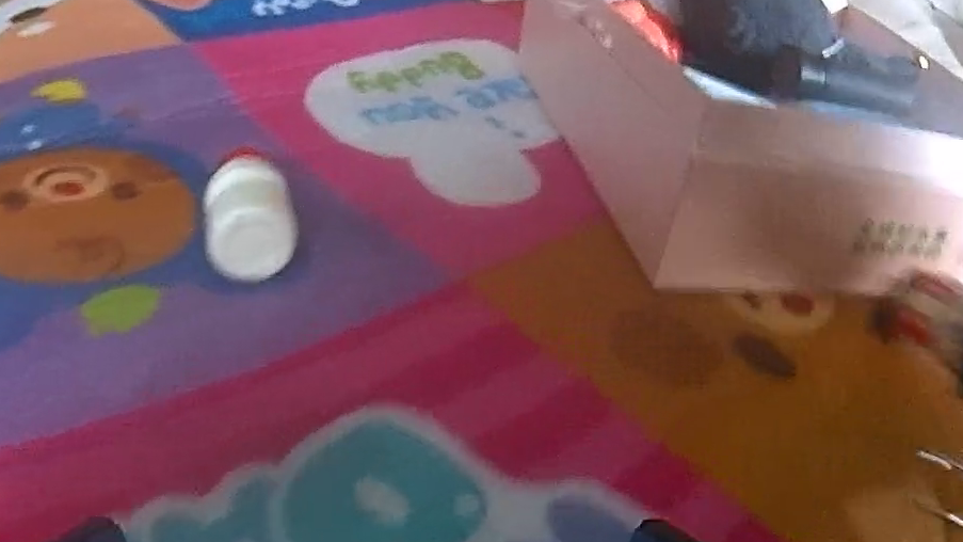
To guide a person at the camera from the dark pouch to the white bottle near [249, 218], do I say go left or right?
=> left
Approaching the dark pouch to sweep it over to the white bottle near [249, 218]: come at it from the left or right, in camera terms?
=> right
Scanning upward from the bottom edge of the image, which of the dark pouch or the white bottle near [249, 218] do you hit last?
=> the dark pouch
